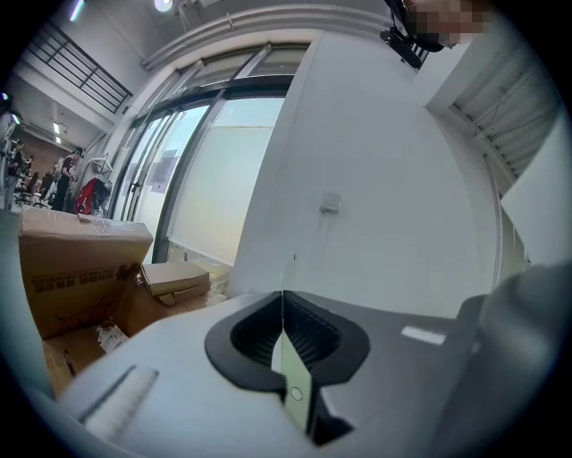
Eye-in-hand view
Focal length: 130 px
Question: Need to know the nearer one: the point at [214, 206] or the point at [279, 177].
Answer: the point at [279, 177]

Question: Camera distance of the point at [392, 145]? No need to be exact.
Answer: 60 centimetres

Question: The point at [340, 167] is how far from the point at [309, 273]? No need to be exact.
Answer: 54 centimetres

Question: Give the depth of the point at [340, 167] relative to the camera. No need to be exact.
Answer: 62 centimetres

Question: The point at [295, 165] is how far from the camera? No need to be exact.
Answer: 65 centimetres

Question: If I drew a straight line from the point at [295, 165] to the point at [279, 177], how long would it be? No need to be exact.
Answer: 11 centimetres

